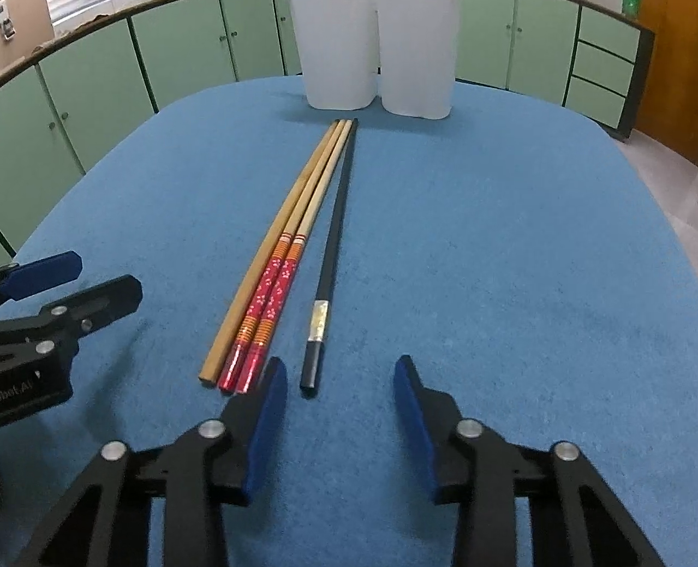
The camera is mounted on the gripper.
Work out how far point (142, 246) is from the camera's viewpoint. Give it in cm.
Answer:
Approximately 18.6 cm.
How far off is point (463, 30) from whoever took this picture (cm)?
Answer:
Approximately 145.9 cm.
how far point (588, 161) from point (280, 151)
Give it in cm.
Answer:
Approximately 27.1 cm.
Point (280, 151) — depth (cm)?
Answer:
Approximately 24.3 cm.
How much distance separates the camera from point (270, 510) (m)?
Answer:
Approximately 0.095 m.
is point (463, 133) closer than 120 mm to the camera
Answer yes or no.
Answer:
No.
